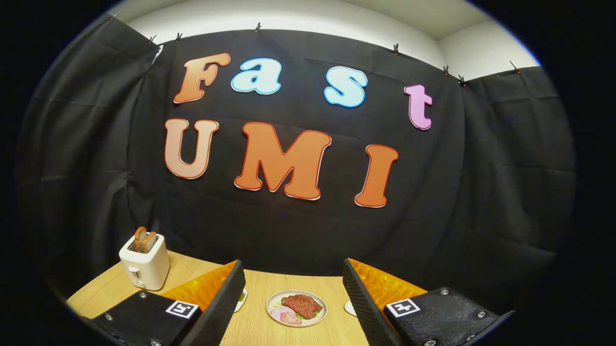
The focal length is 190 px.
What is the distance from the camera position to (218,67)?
0.722m

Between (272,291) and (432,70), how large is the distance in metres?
1.473

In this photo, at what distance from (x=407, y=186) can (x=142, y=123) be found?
1375 mm

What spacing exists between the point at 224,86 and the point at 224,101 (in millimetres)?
86

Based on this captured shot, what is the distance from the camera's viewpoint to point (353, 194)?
803 mm

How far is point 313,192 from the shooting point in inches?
31.04

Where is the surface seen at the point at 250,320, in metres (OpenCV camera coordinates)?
(-0.161, 0.495, 0.388)

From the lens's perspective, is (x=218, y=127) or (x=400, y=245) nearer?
(x=218, y=127)

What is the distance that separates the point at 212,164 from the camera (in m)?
0.760

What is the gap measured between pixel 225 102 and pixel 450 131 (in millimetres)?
1110

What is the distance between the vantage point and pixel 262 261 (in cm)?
80.3

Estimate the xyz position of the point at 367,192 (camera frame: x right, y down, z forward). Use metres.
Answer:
(0.255, 0.096, 0.808)

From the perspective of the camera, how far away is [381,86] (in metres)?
0.776

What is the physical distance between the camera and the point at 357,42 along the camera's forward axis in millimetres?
755

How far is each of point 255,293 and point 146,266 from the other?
389 millimetres

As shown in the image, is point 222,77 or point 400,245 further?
point 400,245

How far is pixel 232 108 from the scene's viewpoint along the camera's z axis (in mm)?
743

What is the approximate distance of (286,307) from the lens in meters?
0.470

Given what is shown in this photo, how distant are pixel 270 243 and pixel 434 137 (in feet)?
3.194

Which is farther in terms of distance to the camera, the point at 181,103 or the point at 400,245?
the point at 400,245

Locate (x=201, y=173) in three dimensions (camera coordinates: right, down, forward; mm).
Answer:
(-463, -3, 760)
